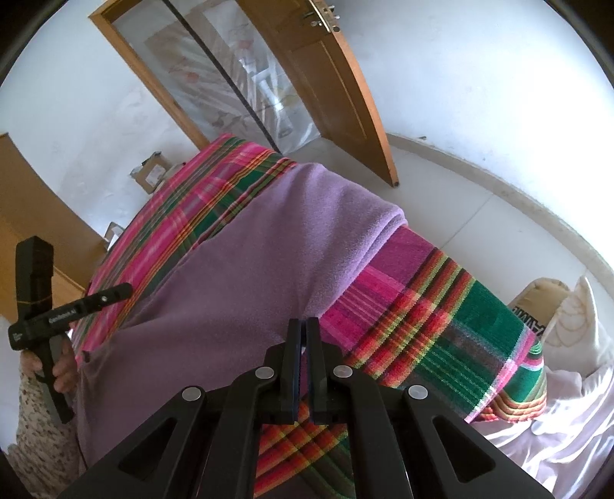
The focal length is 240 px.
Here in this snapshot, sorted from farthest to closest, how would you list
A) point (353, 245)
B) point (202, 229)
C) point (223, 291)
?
point (202, 229) → point (223, 291) → point (353, 245)

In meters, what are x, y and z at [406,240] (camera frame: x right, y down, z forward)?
(0.063, -0.014, 0.137)

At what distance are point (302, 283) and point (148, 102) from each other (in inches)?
61.50

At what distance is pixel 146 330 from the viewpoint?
0.569ft

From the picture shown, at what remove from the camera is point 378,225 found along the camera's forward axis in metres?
0.143

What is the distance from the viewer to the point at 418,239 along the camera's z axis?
13.4cm

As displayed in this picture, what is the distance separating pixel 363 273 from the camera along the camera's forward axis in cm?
13.8

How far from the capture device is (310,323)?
0.113 m

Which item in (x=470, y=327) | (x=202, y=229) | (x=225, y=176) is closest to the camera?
(x=470, y=327)

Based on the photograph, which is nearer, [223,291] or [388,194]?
[223,291]

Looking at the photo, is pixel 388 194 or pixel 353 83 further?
pixel 388 194

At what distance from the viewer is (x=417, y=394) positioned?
62 millimetres

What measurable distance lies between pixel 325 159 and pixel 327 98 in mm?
501

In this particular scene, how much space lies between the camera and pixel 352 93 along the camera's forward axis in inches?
32.74

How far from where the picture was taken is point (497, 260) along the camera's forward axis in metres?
0.687

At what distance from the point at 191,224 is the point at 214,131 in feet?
5.231

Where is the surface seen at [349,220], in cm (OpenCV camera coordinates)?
(2.9, -2.9, 15.6)

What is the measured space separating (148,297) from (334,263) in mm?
255

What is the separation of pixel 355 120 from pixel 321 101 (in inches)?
16.18

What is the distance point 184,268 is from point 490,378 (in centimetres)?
24.3

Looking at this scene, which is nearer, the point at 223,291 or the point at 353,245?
the point at 353,245

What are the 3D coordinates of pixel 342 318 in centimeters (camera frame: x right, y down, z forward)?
(2.0, 3.1, 12.8)

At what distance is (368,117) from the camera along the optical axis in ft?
2.875
